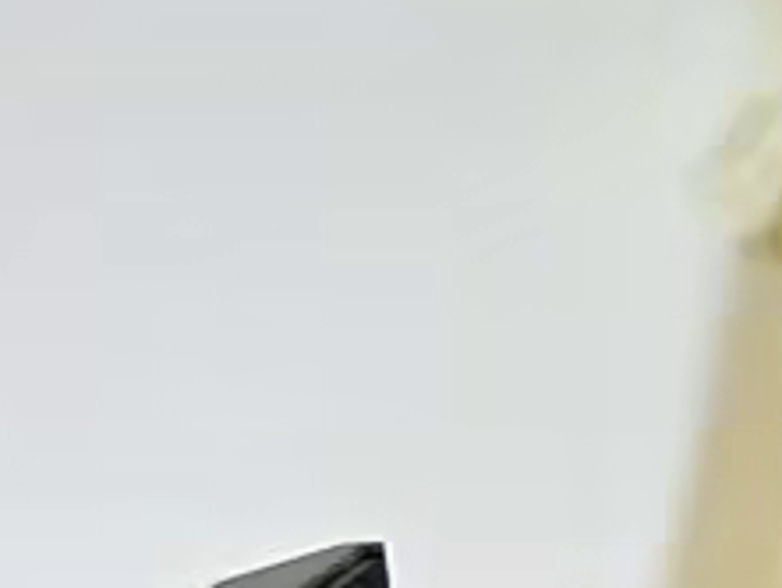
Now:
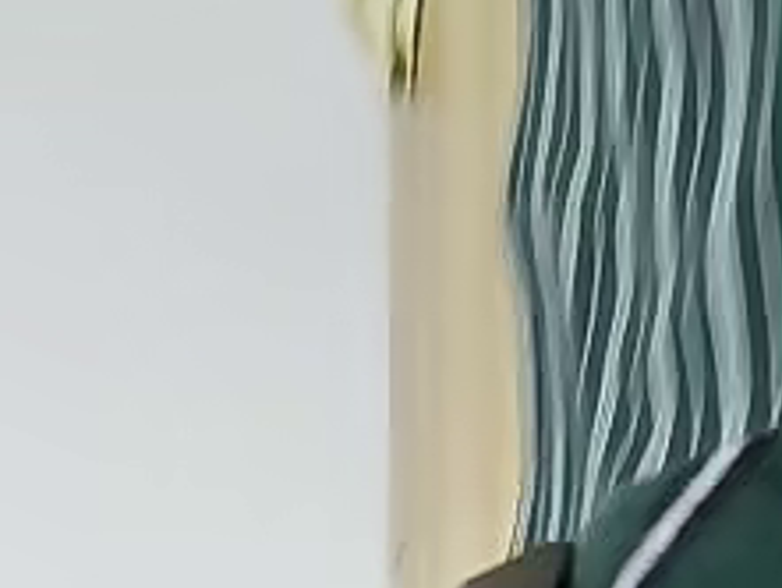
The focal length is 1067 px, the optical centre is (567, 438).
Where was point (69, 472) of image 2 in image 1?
[372, 516]
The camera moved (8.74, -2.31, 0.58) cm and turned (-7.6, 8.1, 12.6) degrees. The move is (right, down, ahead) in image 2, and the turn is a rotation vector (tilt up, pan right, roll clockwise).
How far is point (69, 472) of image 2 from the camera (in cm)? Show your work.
Same point in image 1: (372, 516)
Lens distortion: small
With the camera's turn undone = (372, 516) rotated by (7.6, -8.1, -12.6) degrees = (220, 434)
Shift in x = 220 - 69 = 151 px
Pixels from centre = 220 - 567 = -347 px
Depth = (focal length * move right - pixels from centre * move ahead) / shift = (1067 * 8.74 - (-347) * 0.58) / 151 = (9325.58 - (-201.26)) / 151 = 9526.84 / 151 = 63.1 cm
